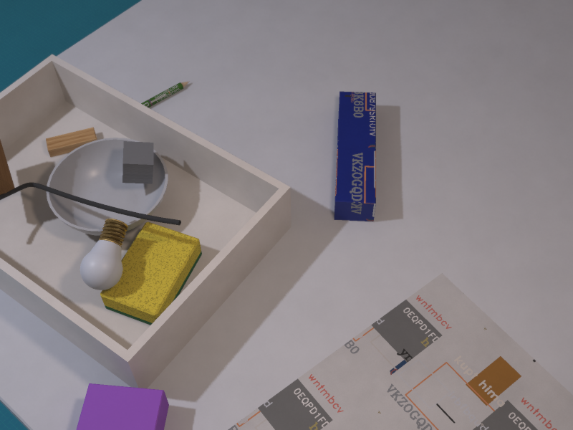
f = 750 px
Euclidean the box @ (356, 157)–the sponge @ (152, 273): 28 centimetres
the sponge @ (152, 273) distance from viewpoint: 82 centimetres
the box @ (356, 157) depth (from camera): 91 centimetres
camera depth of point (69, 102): 102 centimetres
